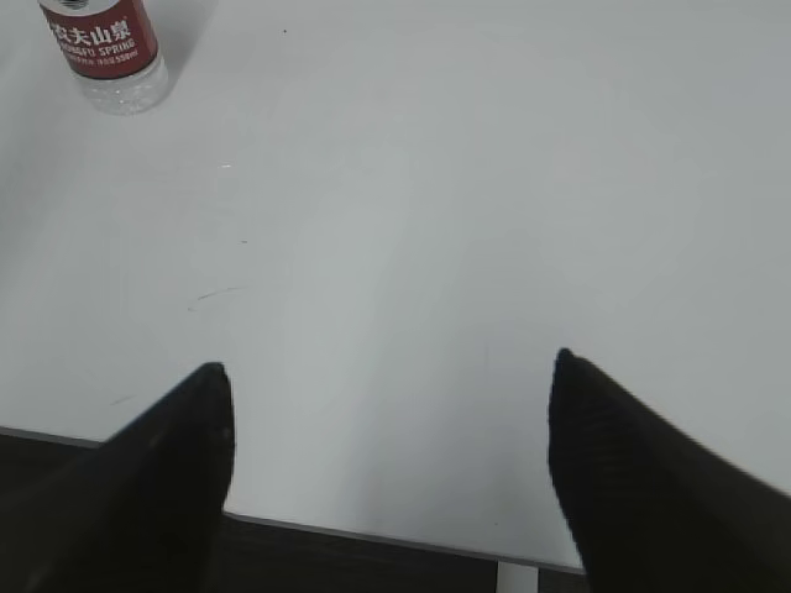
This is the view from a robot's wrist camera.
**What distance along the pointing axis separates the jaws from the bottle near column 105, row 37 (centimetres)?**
roughly 32.8 cm

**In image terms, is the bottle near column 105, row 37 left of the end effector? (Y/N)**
Y

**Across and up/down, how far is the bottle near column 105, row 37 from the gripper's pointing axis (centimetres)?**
left 17.9 cm and up 4.9 cm

